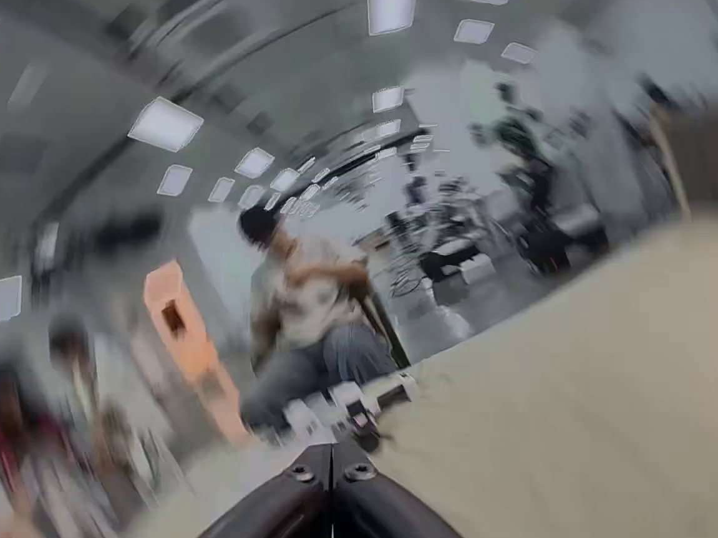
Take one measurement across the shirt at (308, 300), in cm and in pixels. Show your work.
Physical size: about 50.3 cm
Endpoints: (308, 237), (308, 345)
Size in pixels = 345 - 237 = 108 px
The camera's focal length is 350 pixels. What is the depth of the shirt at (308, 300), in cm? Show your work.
Distance from the camera = focal length * physical size / size in pixels = 350 * 50.3 / 108 = 163.0 cm
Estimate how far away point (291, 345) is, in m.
1.512
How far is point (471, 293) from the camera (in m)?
2.928
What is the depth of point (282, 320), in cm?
162.0
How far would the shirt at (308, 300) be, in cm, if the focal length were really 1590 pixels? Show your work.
Distance from the camera = focal length * physical size / size in pixels = 1590 * 50.3 / 108 = 740.5 cm
